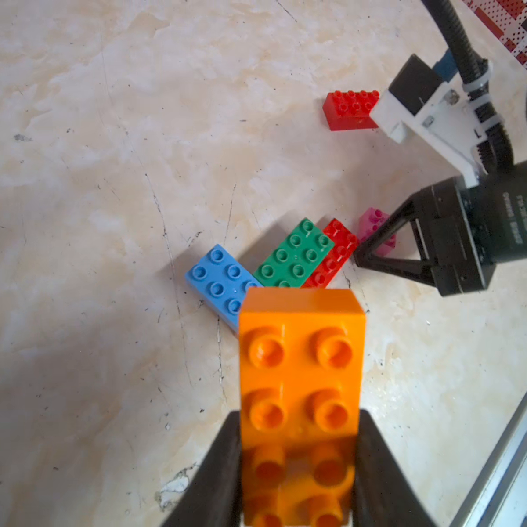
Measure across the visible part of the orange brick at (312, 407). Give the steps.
Actual size ≈ 3.1 cm
Edges: (241, 407), (358, 407)
Size in the image = 358 - 241 = 117 px
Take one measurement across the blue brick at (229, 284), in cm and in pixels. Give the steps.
Actual size ≈ 3.4 cm
Edges: (209, 306), (245, 269)
Size in the image = sqrt((245 - 209)^2 + (306 - 269)^2) = 52 px
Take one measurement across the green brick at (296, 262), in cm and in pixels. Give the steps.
Actual size ≈ 3.2 cm
Edges: (279, 246), (310, 274)
Size in the image = sqrt((310 - 279)^2 + (274 - 246)^2) = 42 px
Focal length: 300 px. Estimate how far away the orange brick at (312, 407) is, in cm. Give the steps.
Depth = focal length * actual size / size in the image = 300 * 3.1 / 117 = 7.9 cm
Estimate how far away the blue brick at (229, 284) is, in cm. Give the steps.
Depth = focal length * actual size / size in the image = 300 * 3.4 / 52 = 19.6 cm
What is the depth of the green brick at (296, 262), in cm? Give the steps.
Depth = focal length * actual size / size in the image = 300 * 3.2 / 42 = 22.9 cm
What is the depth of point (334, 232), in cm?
25.6
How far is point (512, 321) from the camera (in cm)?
30.5
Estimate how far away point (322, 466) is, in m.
0.079
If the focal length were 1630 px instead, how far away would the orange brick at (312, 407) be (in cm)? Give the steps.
Depth = focal length * actual size / size in the image = 1630 * 3.1 / 117 = 43.2 cm
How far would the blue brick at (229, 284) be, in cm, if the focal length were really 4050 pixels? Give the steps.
Depth = focal length * actual size / size in the image = 4050 * 3.4 / 52 = 264.8 cm
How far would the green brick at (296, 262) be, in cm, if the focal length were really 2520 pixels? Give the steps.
Depth = focal length * actual size / size in the image = 2520 * 3.2 / 42 = 192.0 cm
